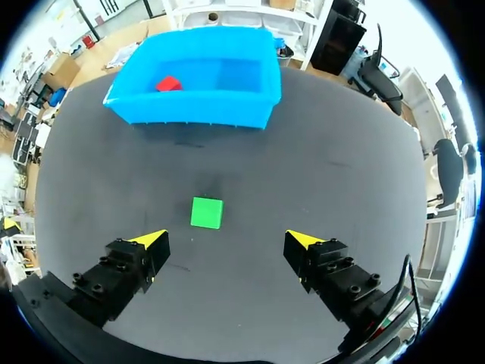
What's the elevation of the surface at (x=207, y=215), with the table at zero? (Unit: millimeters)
28
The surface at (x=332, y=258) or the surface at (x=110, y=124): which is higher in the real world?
surface at (x=332, y=258)
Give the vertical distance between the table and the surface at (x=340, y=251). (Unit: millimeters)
116
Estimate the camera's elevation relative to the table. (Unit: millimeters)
188
